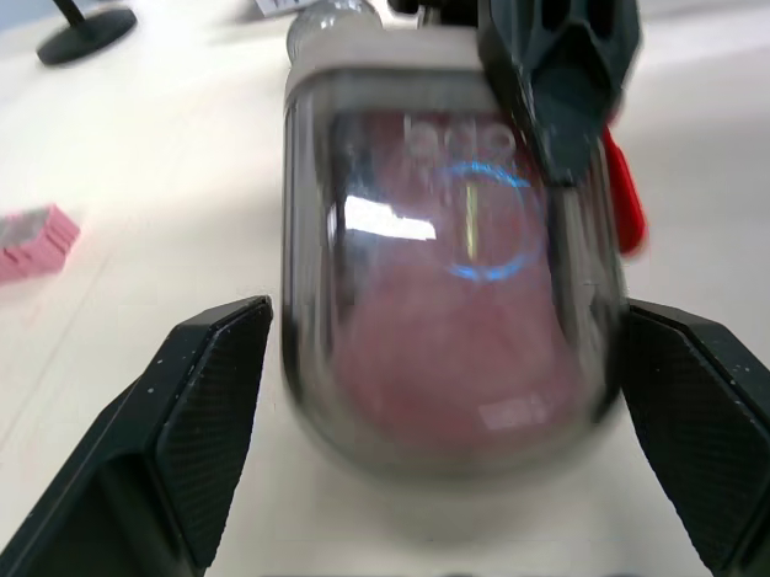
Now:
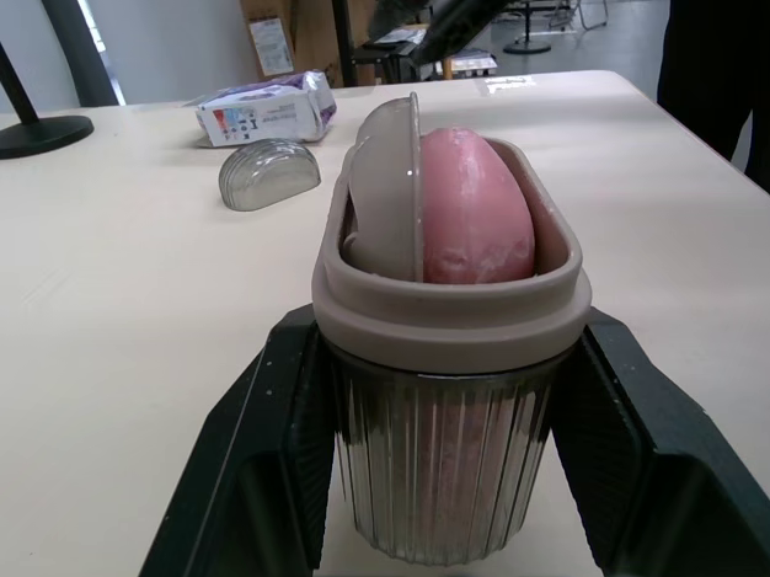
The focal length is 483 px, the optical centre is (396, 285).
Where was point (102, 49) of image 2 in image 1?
out of view
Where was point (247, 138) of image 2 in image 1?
[298, 1]
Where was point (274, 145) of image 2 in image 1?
[333, 4]
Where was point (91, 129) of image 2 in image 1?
[134, 21]
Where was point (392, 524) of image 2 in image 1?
on the gripper
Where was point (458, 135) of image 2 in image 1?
moved
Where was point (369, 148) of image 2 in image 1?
moved
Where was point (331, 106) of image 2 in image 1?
out of view
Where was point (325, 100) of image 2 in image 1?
out of view
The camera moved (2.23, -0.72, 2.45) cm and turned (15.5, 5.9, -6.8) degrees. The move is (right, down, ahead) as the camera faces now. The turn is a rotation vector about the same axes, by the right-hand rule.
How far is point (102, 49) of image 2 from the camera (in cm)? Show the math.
Match in image 1: out of view, so can't triangulate
Estimated depth ≈ 86.9 cm
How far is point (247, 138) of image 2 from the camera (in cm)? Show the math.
Match in image 1: (298, 1)
Lens distortion: small
With the camera's turn undone = (298, 1) rotated by (-15.5, -5.9, 6.8) degrees = (283, 141)
Parallax in x = 283 − 247 = 36 px
Pixels from centre = 283 − 396 = -113 px
Depth = (focal length × move right − pixels from centre × move ahead) ÷ parallax = (483 × 2.23 − (-113) × 2.45) ÷ 36 = (1077.09 − (-276.85)) ÷ 36 = 1353.94 ÷ 36 = 37.6 cm
